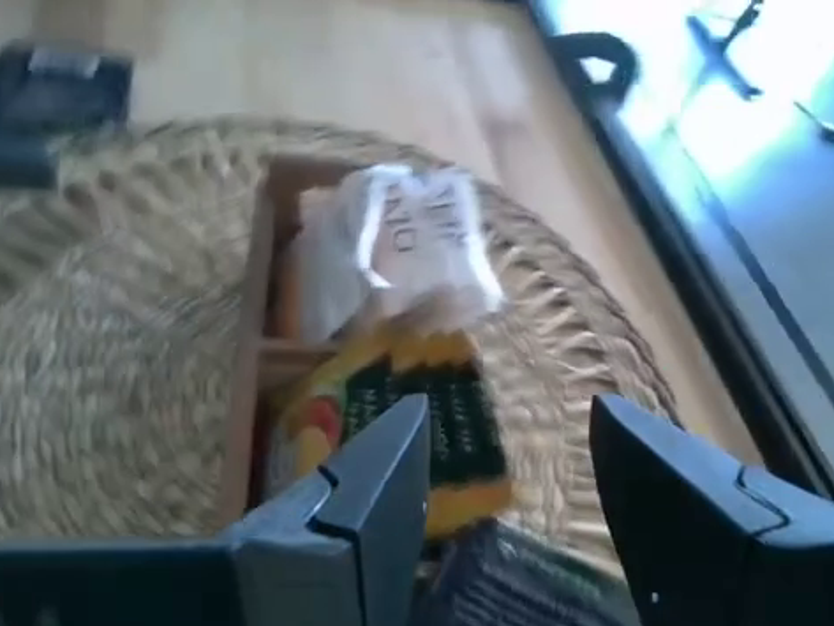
In the direction the gripper is pointing, how far off is the woven basket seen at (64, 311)?
The approach depth from the fingertips to the woven basket is about 13 cm.
how far left-right is the woven basket relative to the hand
The sideways correction needed to align the end effector with the woven basket is 18 cm to the left.
